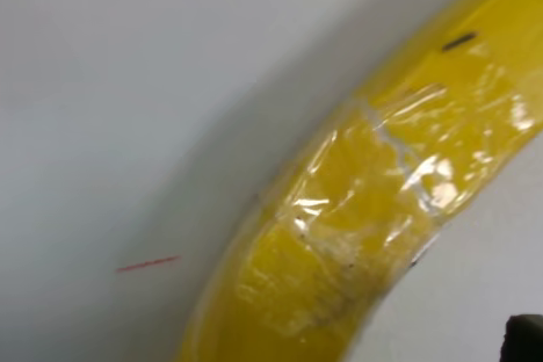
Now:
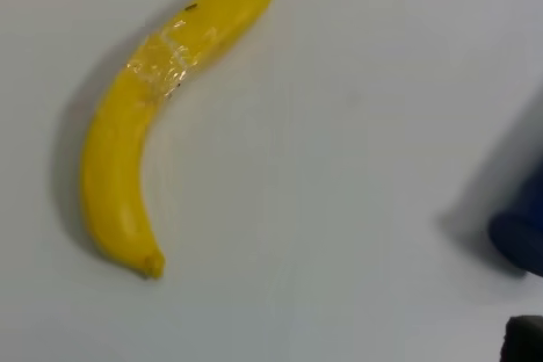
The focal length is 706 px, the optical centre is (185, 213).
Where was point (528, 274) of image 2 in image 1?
out of view
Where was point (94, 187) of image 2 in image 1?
out of view
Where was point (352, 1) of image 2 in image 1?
out of view
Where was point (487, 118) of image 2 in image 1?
out of view
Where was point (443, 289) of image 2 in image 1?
out of view
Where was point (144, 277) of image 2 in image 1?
out of view
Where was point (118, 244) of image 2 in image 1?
out of view
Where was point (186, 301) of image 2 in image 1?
out of view
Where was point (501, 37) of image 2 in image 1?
out of view
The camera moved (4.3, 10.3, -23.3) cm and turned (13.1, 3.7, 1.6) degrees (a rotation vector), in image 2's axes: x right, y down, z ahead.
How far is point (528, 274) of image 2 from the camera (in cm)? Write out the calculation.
Match in image 1: out of view, so can't triangulate
Depth ~ 38.4 cm
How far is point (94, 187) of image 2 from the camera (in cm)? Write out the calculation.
Match in image 1: out of view, so can't triangulate
Depth ~ 34.9 cm
